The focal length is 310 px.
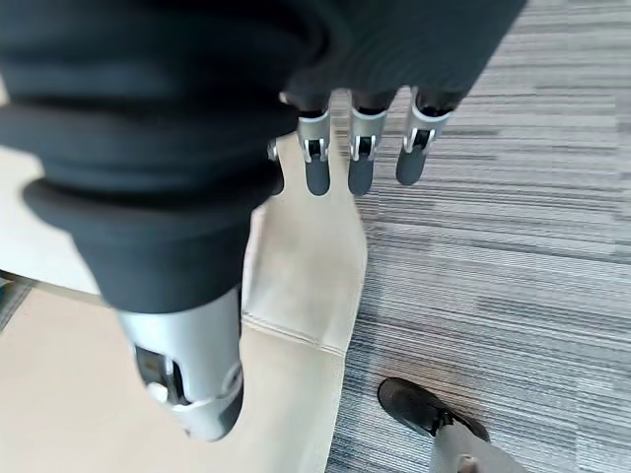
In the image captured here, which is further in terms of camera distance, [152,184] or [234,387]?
[234,387]

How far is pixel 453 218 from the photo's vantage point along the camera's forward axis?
65.9 cm

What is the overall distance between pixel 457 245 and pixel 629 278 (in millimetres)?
276

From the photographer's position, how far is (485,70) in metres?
0.791

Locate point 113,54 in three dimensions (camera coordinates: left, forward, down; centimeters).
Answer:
(2.1, 3.5, -2.2)

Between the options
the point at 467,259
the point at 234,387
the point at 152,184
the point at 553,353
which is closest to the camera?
the point at 152,184

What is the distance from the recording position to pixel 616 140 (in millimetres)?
632

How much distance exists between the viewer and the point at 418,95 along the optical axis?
0.102 meters

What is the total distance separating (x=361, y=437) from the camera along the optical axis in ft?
1.857

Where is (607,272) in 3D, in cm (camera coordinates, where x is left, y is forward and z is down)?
(-54.2, 54.6, 3.7)

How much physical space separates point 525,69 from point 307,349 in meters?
0.883

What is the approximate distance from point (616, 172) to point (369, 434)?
2.288 feet

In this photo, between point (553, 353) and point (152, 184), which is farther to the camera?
point (553, 353)

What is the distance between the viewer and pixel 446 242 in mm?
643

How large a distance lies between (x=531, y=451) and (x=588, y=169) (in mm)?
543

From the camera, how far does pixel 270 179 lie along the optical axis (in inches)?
2.16

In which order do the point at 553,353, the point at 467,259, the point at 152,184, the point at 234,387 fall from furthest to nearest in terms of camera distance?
the point at 467,259 → the point at 553,353 → the point at 234,387 → the point at 152,184

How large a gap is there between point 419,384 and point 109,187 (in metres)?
0.629

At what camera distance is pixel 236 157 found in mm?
47

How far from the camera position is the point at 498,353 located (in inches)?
21.54

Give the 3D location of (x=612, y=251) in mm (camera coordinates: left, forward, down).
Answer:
(-561, 556, 0)

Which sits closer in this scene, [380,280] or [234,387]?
[234,387]
